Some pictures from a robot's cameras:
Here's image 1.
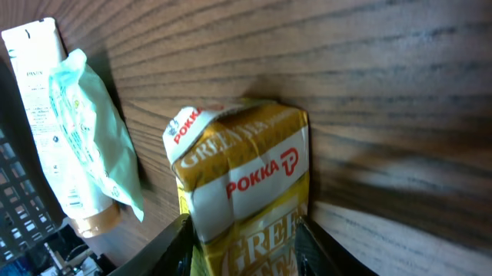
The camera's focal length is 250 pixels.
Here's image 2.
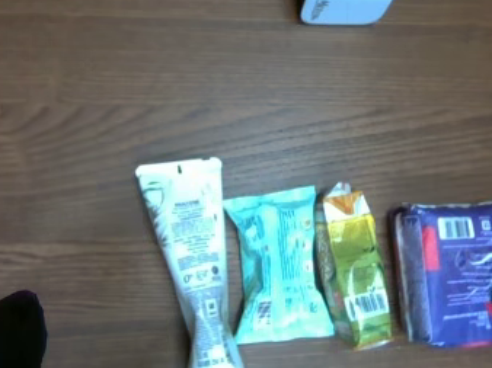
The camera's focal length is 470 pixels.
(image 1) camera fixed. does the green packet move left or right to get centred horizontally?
right
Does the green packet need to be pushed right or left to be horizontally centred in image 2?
left
